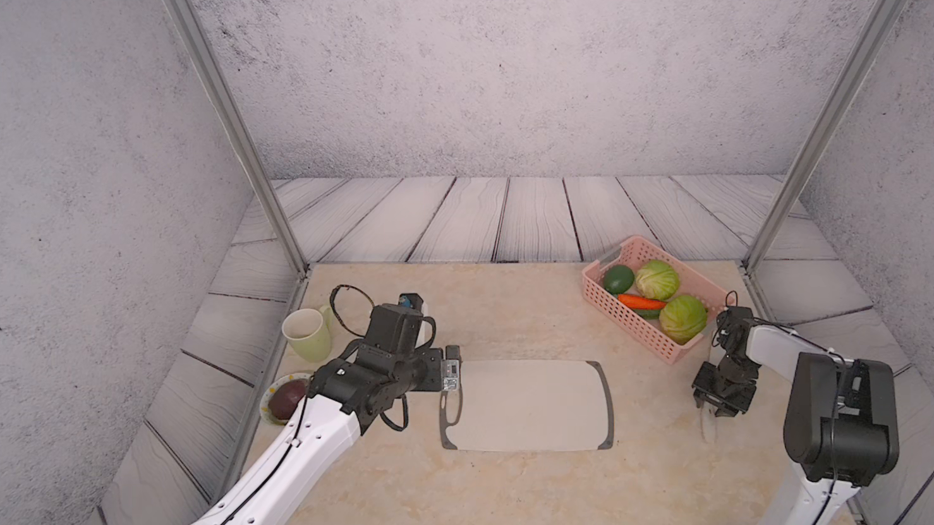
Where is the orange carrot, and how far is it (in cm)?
(636, 302), 112.3 cm
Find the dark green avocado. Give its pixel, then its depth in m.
(618, 279), 1.150 m
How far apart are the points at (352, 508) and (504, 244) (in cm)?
69.3
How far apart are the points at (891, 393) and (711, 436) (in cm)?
42.5
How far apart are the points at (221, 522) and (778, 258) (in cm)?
123.3
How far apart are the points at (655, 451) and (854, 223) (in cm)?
58.2
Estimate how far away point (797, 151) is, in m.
1.028
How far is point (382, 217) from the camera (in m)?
1.158
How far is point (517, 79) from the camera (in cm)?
92.0
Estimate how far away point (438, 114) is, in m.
0.969
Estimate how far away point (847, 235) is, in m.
0.938
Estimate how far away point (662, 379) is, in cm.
101.3
